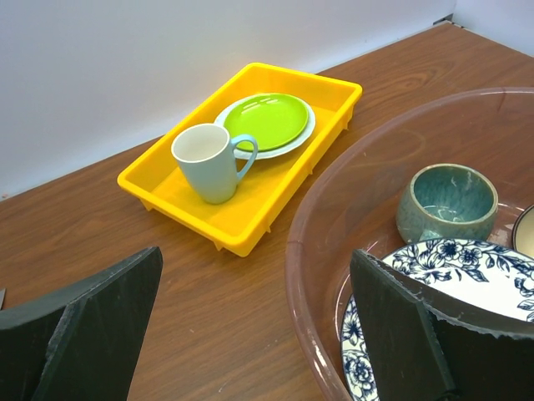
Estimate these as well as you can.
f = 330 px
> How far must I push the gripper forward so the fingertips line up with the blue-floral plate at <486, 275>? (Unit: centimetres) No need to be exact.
7cm along the approach axis.
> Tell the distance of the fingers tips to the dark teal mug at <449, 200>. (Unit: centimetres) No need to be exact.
The gap is 37cm.
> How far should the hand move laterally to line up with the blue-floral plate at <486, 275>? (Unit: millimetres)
About 217mm right.
